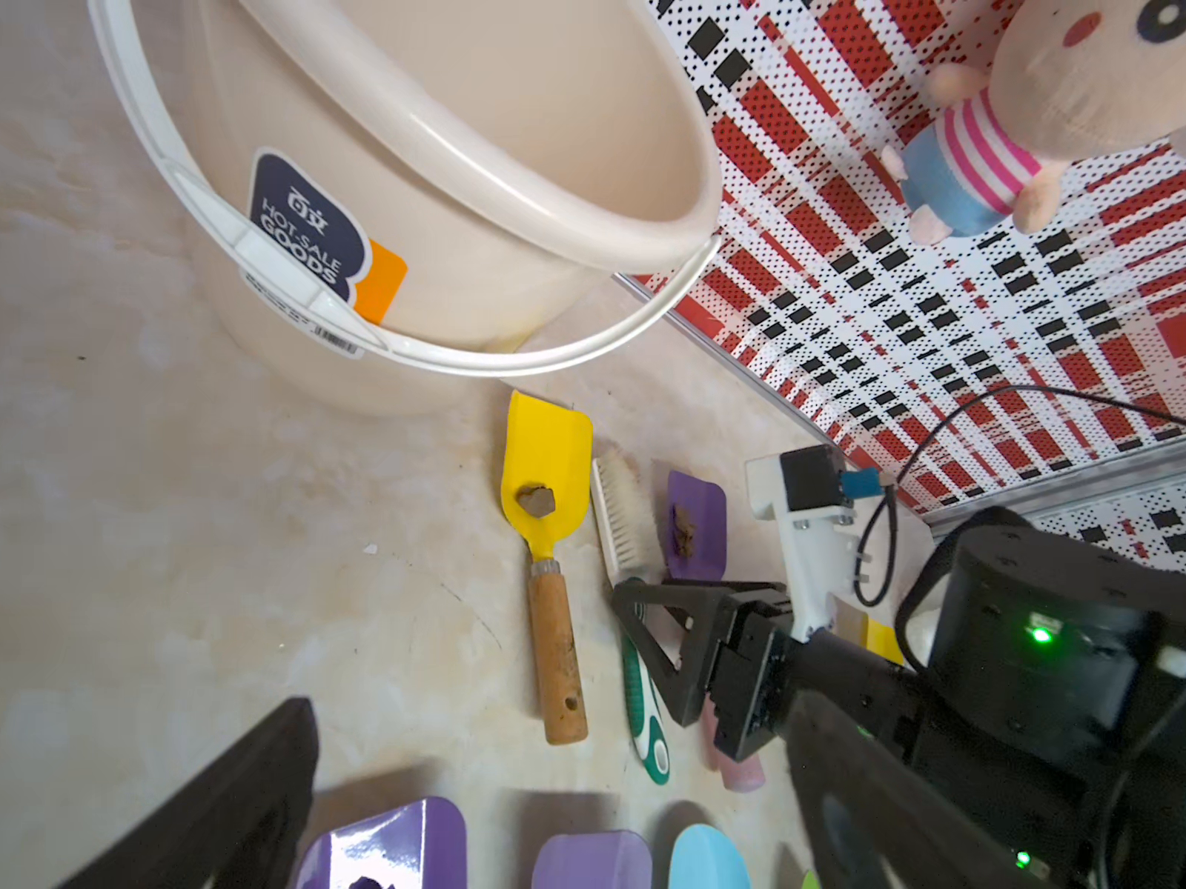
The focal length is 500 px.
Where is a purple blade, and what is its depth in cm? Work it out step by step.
Position in the image: (386, 838)
Opposite edges: (314, 842), (466, 842)
Apparent span = 466 − 314 = 152 px
Actual span ≈ 6.0 cm
Distance from the camera = focal length × actual span ÷ apparent span = 500 × 6.0 ÷ 152 = 19.7 cm
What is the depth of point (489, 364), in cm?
18.8
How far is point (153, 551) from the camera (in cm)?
20.2
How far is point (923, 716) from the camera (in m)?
0.204
